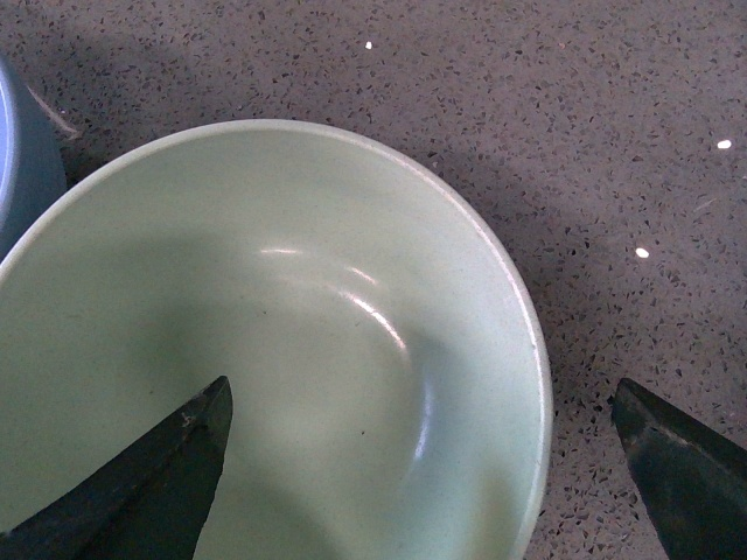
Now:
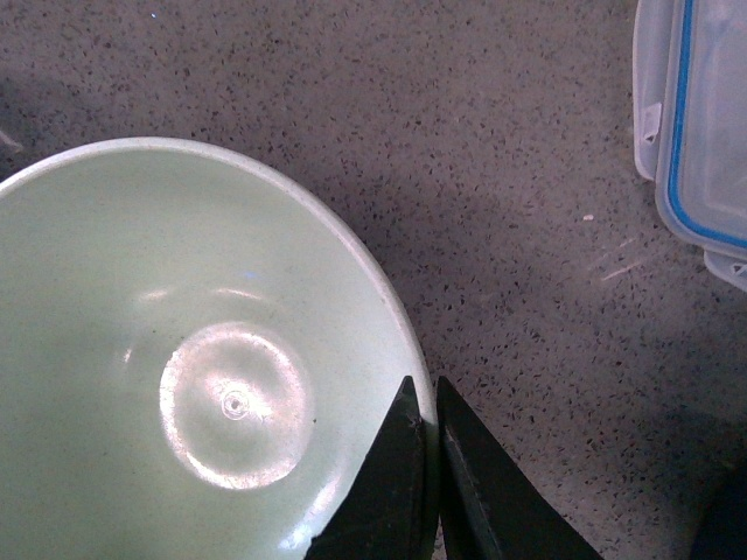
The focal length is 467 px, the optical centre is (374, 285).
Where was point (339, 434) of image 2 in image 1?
[492, 382]
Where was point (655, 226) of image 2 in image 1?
out of view
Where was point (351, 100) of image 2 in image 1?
[444, 30]
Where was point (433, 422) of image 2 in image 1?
on the gripper
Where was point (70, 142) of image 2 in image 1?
[147, 93]
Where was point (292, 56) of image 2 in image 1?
out of view
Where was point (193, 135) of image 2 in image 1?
[275, 78]
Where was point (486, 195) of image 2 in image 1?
[604, 124]
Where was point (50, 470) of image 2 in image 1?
hidden
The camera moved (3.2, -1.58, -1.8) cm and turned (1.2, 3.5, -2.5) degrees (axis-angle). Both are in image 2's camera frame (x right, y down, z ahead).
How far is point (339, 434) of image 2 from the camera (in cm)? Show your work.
In image 1: (492, 382)
Lens distortion: small
Corrected for the turn = (492, 382) rotated by (-1.2, -3.5, 2.5) degrees = (458, 395)
Shift in x = 458 − 339 = 119 px
Pixels from centre = 458 − 374 = 84 px
Depth = (focal length × move right − pixels from centre × move ahead) / shift = (467 × 3.2 − 84 × (-1.8)) / 119 = (1494.4 − (-151.2)) / 119 = 1645.6 / 119 = 13.8 cm
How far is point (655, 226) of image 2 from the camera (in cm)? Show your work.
In image 1: out of view, so can't triangulate
Depth by eye ≈ 20.7 cm
